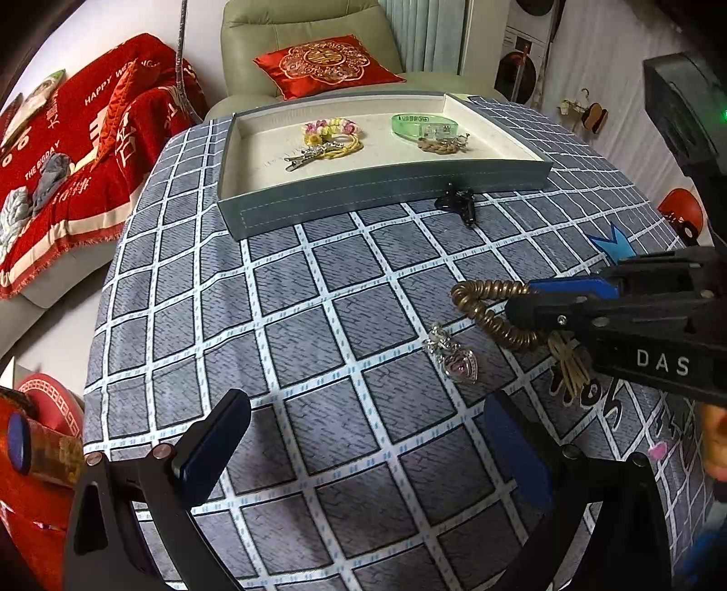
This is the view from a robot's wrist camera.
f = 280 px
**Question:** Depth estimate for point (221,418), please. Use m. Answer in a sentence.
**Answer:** In camera coordinates, point (221,418) has a depth of 0.083 m.

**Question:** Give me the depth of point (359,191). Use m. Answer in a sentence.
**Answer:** Seen from the camera, point (359,191) lies at a depth of 0.178 m.

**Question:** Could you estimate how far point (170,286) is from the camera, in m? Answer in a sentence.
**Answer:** Point (170,286) appears at a camera distance of 0.159 m.

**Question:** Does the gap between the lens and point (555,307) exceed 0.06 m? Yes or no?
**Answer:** Yes.

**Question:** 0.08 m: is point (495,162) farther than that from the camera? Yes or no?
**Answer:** Yes.

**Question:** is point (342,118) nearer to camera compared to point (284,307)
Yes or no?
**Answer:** No.

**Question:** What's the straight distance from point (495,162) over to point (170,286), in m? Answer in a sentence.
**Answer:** Between point (495,162) and point (170,286), the distance is 0.259 m.

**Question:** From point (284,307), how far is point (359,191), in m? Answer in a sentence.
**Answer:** The vector from point (284,307) to point (359,191) has a length of 0.093 m.

